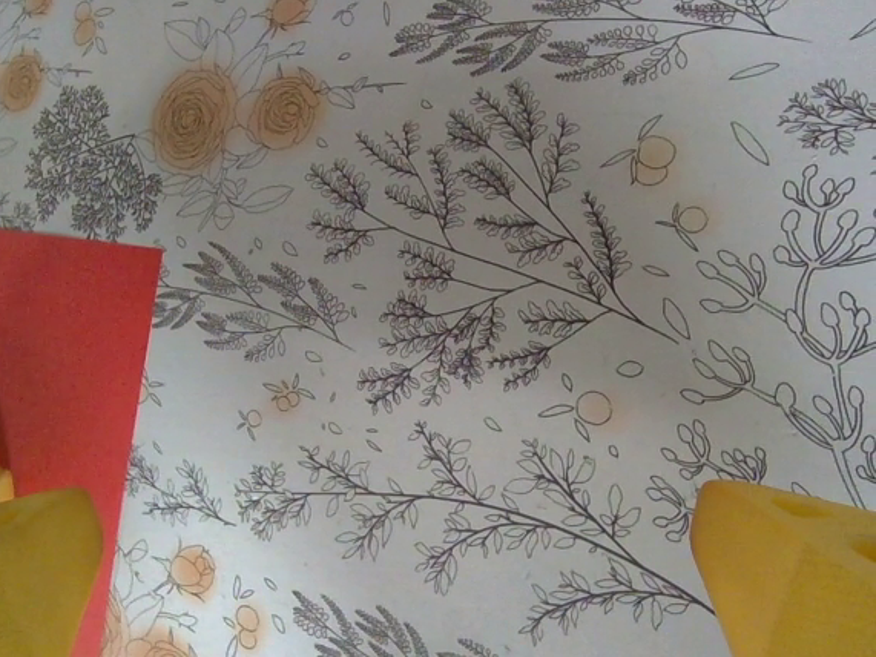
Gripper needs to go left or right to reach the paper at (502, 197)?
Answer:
Right.
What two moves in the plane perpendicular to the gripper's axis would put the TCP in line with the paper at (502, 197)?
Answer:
32 millimeters to the right, 22 millimeters up.
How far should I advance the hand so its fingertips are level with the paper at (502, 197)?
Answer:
About 99 millimeters.
